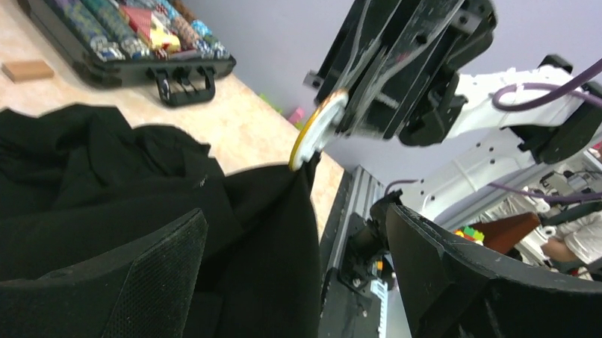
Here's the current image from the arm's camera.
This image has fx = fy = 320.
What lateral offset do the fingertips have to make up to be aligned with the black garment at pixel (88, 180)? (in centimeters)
Left: 23.8 centimeters
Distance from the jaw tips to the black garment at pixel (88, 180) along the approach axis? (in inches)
5.7 inches
